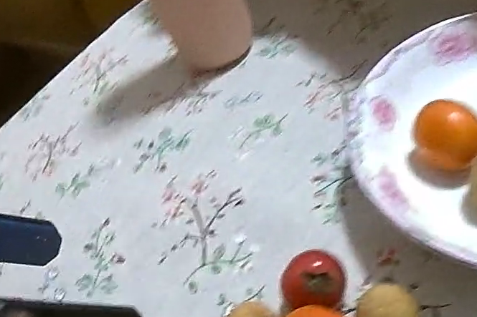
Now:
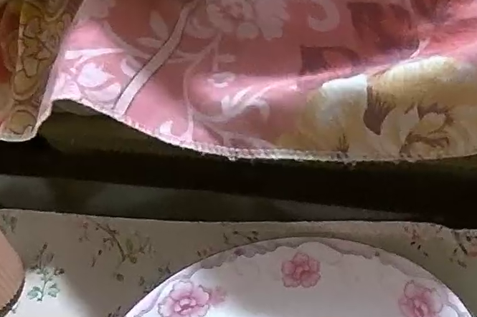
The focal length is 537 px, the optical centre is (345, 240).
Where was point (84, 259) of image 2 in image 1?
[320, 28]
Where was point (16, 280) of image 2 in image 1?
[247, 40]
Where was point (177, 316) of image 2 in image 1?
[443, 54]
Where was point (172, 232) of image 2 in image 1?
[424, 2]
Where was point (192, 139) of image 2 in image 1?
out of view
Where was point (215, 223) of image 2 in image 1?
out of view
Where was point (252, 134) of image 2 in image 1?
out of view
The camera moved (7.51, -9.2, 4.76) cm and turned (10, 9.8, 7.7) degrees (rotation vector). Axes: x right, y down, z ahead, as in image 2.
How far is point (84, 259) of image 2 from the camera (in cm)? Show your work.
Same point in image 1: (320, 28)
Lens distortion: too large to triangulate
Depth by eye ≈ 32.3 cm
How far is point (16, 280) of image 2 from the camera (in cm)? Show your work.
Same point in image 1: (247, 40)
Lens distortion: too large to triangulate
Depth by eye ≈ 30.8 cm
